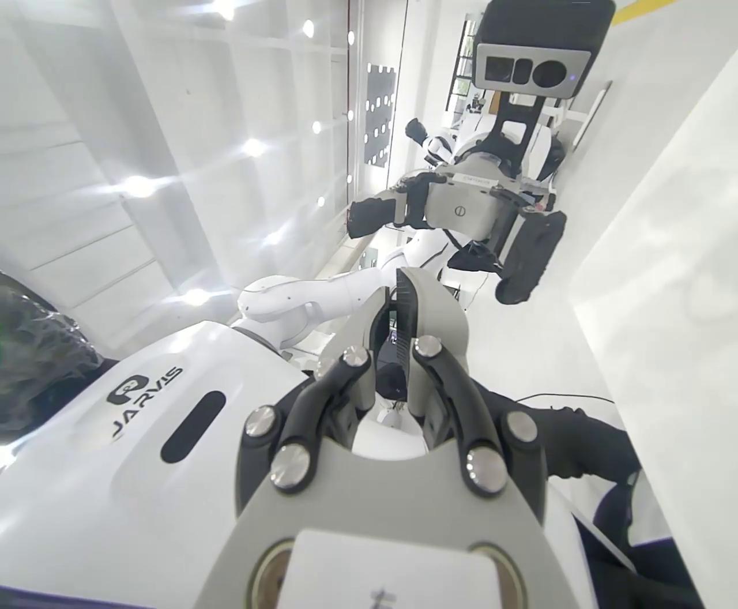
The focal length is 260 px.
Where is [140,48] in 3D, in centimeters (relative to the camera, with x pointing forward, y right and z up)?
(268.4, -263.6, 248.1)

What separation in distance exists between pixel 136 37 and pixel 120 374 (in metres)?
4.243

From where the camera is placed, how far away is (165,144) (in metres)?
3.129

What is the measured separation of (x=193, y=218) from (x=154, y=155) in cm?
77.6

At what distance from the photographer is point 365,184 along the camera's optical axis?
21.337ft

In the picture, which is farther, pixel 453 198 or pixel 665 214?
pixel 665 214

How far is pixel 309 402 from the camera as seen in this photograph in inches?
2.85

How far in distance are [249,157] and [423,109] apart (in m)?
3.696

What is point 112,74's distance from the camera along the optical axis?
2.595 metres

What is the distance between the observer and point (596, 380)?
127.9 cm

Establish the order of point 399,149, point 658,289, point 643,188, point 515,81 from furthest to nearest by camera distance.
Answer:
1. point 399,149
2. point 643,188
3. point 658,289
4. point 515,81

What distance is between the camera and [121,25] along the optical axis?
252.5 centimetres

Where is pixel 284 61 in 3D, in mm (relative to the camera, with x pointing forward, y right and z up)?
(4018, -1664, 3486)

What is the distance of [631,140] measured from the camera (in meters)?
1.545

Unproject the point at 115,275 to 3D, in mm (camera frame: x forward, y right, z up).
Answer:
(3090, -3308, 104)

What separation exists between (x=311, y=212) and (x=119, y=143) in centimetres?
277.1

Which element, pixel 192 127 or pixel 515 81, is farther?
pixel 192 127

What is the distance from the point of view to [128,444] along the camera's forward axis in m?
0.235

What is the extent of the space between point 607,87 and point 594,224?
3.792 feet

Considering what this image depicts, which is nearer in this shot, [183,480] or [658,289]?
[183,480]

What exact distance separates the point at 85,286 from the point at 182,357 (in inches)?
160.20

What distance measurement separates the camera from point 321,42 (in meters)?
4.532

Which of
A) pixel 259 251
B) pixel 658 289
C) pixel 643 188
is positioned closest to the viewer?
pixel 658 289
